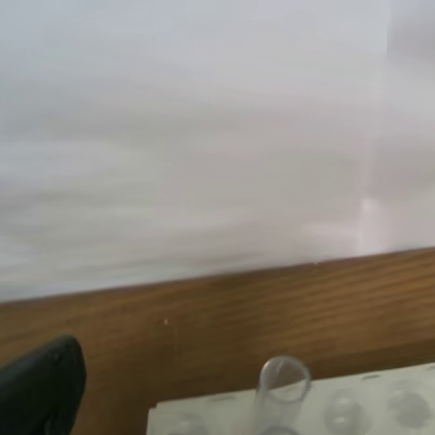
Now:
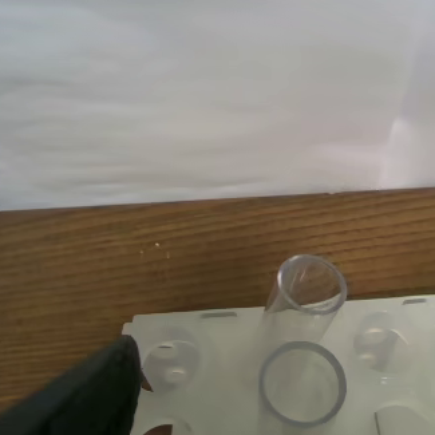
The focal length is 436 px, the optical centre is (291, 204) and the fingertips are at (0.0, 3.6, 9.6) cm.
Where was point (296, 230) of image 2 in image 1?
[286, 301]
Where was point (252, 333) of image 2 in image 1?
[247, 412]
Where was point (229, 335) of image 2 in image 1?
[230, 413]
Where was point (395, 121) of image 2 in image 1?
[364, 201]
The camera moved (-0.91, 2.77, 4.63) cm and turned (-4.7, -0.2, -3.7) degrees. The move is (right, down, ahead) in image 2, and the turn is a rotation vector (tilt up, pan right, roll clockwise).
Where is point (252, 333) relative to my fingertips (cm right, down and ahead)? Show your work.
Same point in image 1: (247, 412)
Lens distortion: small
With the camera's turn undone = (247, 412) rotated by (4.7, 0.2, 3.7) degrees = (238, 367)
Parallax in y = 367 - 333 = 34 px
Pixels from centre = 367 - 204 = 163 px
Depth = (focal length * move down - pixels from centre * move ahead) / parallax = (436 * 2.77 - 163 * 4.63) / 34 = (1207.72 - 754.69) / 34 = 453.03 / 34 = 13.3 cm
Right of the camera = (x - centre x) * depth / focal length = (252 - 291) * 13.3 / 436 = -1.2 cm
Down from the camera = (y - centre y) * depth / focal length = (333 - 204) * 13.3 / 436 = 3.9 cm
Offset = (right, down, depth) - fingertips = (-1.2, 3.9, 13.3) - (0.0, 3.6, 9.6) = (-1.2, 0.3, 3.7) cm
Between the fingers? no
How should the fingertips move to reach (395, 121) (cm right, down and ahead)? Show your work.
Same point in image 1: (364, 201)
Lens distortion: small
With the camera's turn undone = (364, 201) rotated by (4.7, 0.2, 3.7) degrees = (367, 170)
Parallax in y = 170 - 121 = 49 px
Pixels from centre = 170 - 204 = -34 px
Depth = (focal length * move down - pixels from centre * move ahead) / parallax = (436 * 2.77 - (-34) * 4.63) / 49 = (1207.72 - (-157.42)) / 49 = 1365.14 / 49 = 27.9 cm
Right of the camera = (x - centre x) * depth / focal length = (395 - 291) * 27.9 / 436 = 6.7 cm
Down from the camera = (y - centre y) * depth / focal length = (121 - 204) * 27.9 / 436 = -5.3 cm
Offset = (right, down, depth) - fingertips = (6.7, -5.3, 27.9) - (0.0, 3.6, 9.6) = (6.7, -8.9, 18.3) cm
Between the fingers? no
